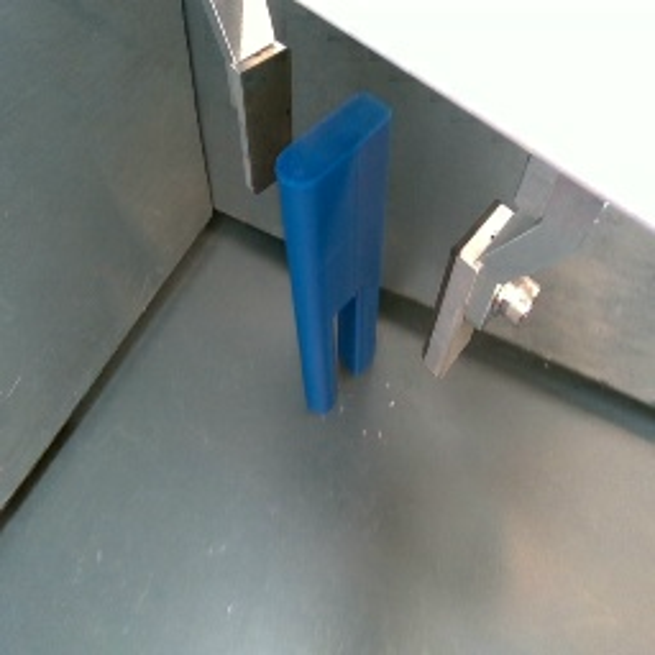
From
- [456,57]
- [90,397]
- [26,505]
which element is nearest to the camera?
[456,57]

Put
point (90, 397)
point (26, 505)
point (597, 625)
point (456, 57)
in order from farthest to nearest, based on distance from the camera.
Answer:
point (90, 397), point (26, 505), point (597, 625), point (456, 57)

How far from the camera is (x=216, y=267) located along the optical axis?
23.5 cm

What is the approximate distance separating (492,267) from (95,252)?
185 millimetres

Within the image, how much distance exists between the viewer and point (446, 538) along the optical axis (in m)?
0.16

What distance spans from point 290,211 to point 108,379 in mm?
140

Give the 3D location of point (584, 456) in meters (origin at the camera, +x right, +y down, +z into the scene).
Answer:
(0.116, 0.042, 0.174)

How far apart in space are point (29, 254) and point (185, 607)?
5.37 inches

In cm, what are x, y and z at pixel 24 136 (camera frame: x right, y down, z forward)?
(-13.7, -6.7, 18.3)

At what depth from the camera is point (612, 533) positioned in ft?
0.52

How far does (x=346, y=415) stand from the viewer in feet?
0.62

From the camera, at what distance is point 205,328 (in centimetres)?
21.6

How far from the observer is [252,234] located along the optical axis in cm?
24.6

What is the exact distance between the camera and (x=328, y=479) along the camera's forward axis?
0.576 feet

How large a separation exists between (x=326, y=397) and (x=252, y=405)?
0.04 m

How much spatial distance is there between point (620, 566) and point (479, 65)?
16.0 centimetres

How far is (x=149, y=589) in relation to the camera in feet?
0.52

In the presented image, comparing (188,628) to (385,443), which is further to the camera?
(385,443)

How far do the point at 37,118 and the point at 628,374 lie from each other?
0.928 feet

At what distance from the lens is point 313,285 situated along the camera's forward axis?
0.434 feet

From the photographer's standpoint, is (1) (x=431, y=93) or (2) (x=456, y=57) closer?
(2) (x=456, y=57)

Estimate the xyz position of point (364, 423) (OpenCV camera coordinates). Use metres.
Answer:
(0.021, 0.033, 0.186)
